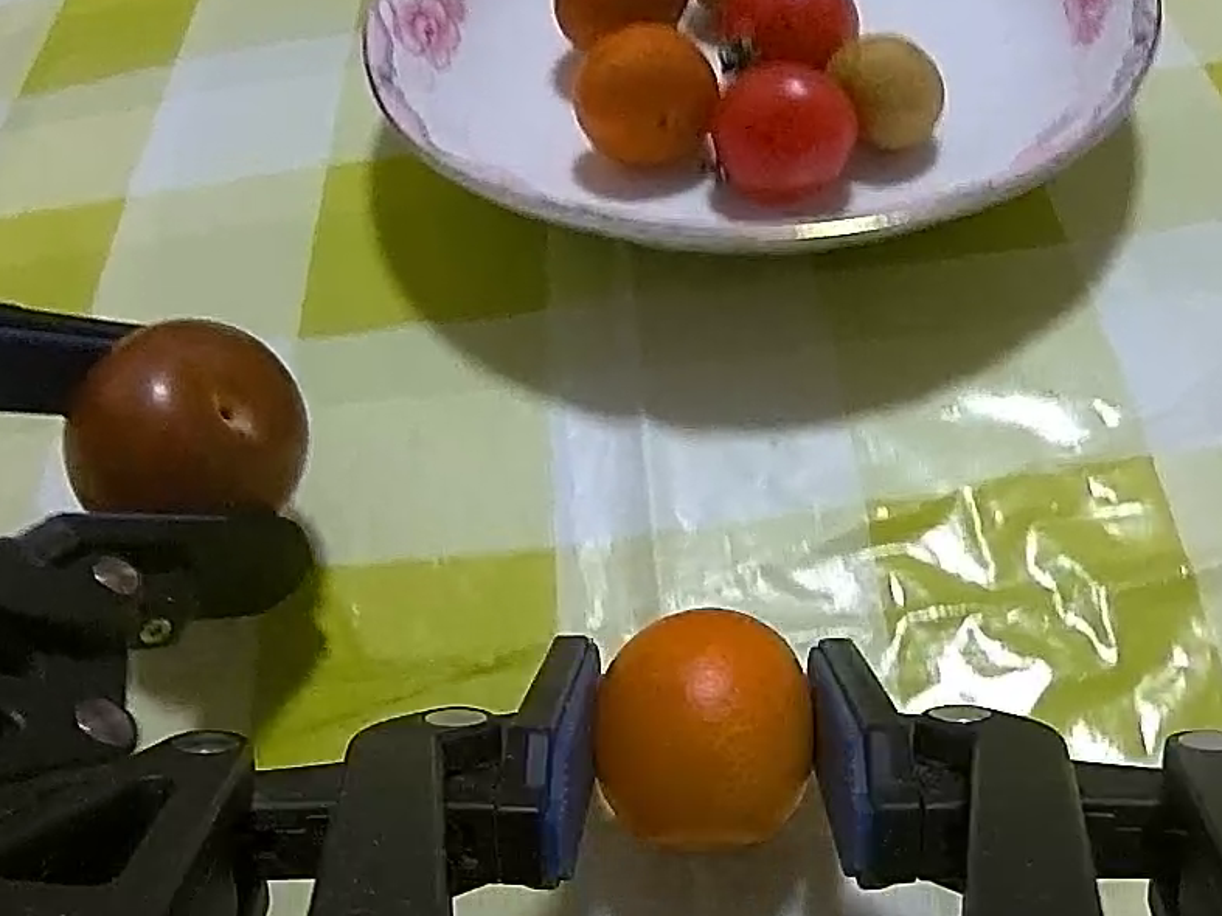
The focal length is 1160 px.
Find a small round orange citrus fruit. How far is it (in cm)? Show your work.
Location: (702, 725)
Edges: (695, 609), (715, 851)
Span in the image = sqrt((715 - 695)^2 + (851 - 609)^2) = 243 px
Physical span: about 2.9 cm
Depth = focal length * physical span / span in the image = 1160 * 2.9 / 243 = 13.8 cm
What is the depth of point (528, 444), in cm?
21.7
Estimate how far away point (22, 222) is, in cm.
26.3
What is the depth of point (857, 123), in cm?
22.8
